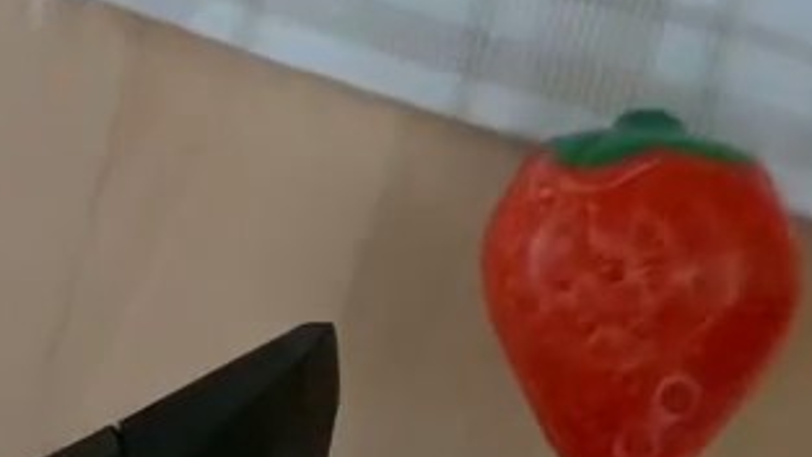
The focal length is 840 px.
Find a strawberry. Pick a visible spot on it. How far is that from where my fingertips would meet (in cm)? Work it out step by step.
Where the fingertips would meet: pixel (583, 363), depth ≈ 11.0 cm
Strawberry: pixel (636, 336), depth ≈ 9.6 cm
Forward = object depth - fingertip depth = 9.6 - 11.0 = -1.4 cm
Right of the fingertips ≈ 0.5 cm
Down from the fingertips ≈ -0.5 cm
Total distance = √(forward² + right² + down²) = √((-1.4)² + 0.5² + (-0.5)²) = 1.6 cm
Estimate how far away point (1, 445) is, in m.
0.145
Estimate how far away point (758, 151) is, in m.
0.129
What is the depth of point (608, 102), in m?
0.130
